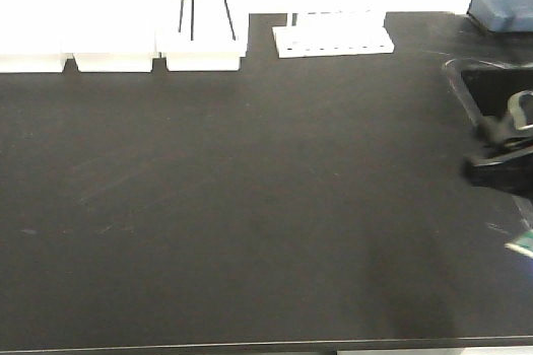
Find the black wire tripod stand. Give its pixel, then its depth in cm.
(227, 9), 102.4 cm
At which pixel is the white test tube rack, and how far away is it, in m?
(317, 32), 0.940 m
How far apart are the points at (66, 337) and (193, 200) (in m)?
0.253
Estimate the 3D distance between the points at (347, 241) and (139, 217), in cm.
28.2
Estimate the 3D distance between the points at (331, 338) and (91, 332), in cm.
27.4
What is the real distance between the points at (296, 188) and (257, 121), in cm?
15.9
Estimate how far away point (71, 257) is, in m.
0.638
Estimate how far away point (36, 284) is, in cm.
62.2
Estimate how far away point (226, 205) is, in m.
0.701
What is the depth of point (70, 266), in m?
0.632
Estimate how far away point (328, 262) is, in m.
0.633
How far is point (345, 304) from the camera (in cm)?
59.8
